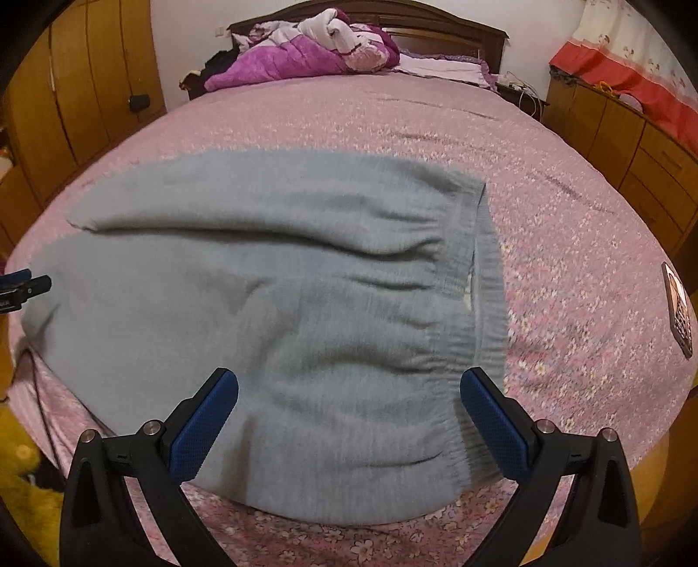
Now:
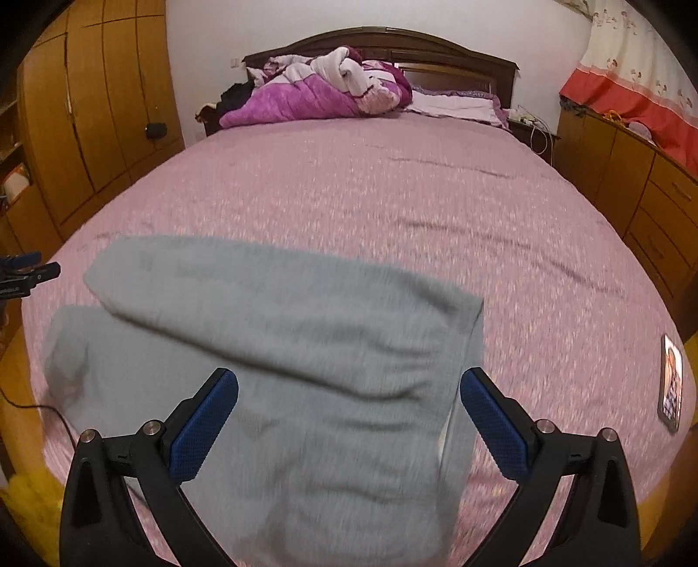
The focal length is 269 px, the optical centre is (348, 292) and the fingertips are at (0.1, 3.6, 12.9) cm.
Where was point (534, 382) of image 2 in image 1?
[551, 261]
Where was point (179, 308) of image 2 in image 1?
[165, 204]
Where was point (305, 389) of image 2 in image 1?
[301, 249]
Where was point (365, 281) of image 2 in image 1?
[361, 168]
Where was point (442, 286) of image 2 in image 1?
[442, 169]
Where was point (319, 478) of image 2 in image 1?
[321, 341]
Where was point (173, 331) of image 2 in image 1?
[157, 222]
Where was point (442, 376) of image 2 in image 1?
[455, 236]
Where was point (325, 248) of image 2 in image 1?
[318, 149]
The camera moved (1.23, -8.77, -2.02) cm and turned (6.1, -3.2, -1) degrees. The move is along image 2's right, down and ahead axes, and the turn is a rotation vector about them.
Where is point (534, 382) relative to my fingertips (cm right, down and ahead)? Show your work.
In image 1: (551, 261)
Lens distortion: too large to triangulate
Depth by eye ≈ 19.1 cm
Right of the camera ≈ 17.0 cm
Down from the camera ≈ 8.3 cm
From the fingertips = (right, down, depth) - fingertips = (17.0, 8.3, 19.1) - (0.1, 3.6, 12.9) = (16.9, 4.7, 6.2) cm
Would the fingertips close on that exact spot? no
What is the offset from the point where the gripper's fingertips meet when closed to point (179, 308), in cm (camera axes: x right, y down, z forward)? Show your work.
In image 1: (165, 204)
Lens distortion: too large to triangulate
Depth by eye ≈ 26.0 cm
Right of the camera ≈ -19.0 cm
Down from the camera ≈ 1.8 cm
From the fingertips = (right, down, depth) - fingertips = (-19.0, 1.8, 26.0) - (0.1, 3.6, 12.9) = (-19.1, -1.8, 13.1) cm
Would the fingertips close on that exact spot? no
